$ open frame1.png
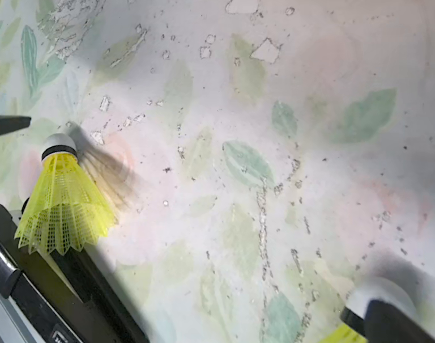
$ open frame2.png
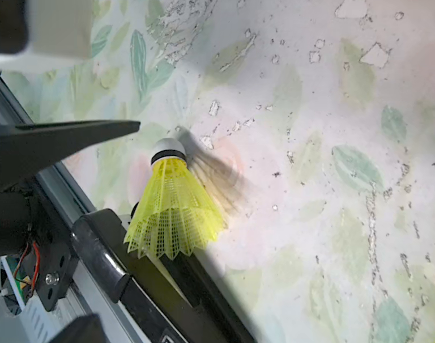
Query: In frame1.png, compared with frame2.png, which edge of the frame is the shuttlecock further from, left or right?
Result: Right.
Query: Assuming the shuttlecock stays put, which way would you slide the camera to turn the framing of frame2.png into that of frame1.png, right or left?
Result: Right.
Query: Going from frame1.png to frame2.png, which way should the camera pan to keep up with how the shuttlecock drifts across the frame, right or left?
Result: Right.
